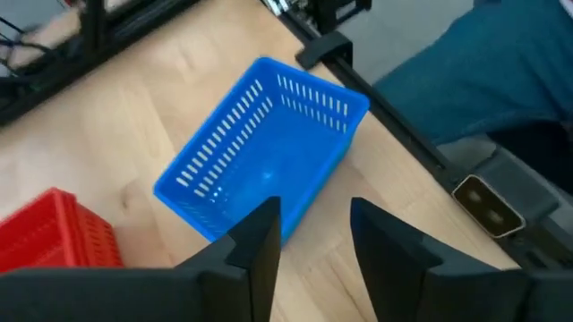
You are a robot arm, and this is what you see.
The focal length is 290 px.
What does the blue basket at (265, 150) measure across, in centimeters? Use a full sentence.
The real-world width of the blue basket at (265, 150) is close to 14.9 centimeters.
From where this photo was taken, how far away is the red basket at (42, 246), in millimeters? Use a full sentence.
The red basket at (42, 246) has a depth from the camera of 274 millimeters.
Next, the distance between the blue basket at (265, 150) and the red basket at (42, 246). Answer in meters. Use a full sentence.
The distance from the blue basket at (265, 150) to the red basket at (42, 246) is 0.231 meters.
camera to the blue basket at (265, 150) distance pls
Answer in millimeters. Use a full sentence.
Along the camera's viewing axis, the blue basket at (265, 150) is 284 millimeters out.
